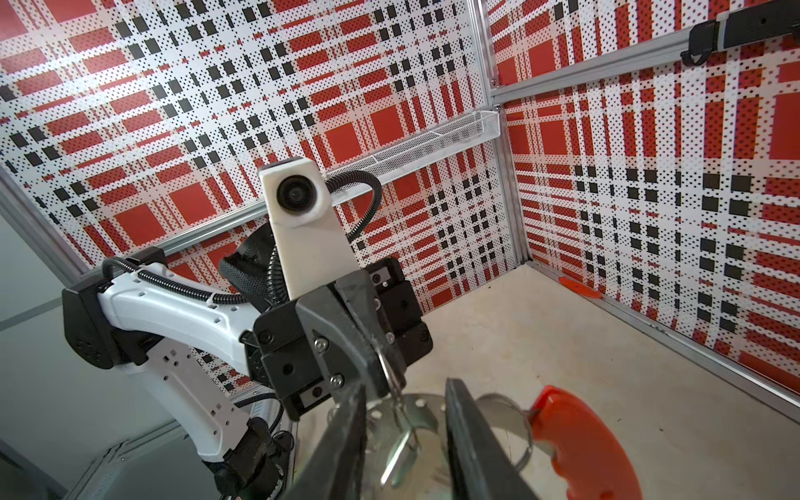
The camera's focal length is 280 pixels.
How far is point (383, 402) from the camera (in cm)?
10.7
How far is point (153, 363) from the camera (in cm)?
35.4
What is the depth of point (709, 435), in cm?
37.8
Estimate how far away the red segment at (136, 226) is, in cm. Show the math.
True size ≈ 6.9 cm
Edge pixels: (127, 233), (154, 215)
Apparent size = √((154 − 127)² + (233 − 215)²) = 32 px
Depth = focal length × true size ÷ apparent size = 280 × 6.9 ÷ 32 = 60.4 cm
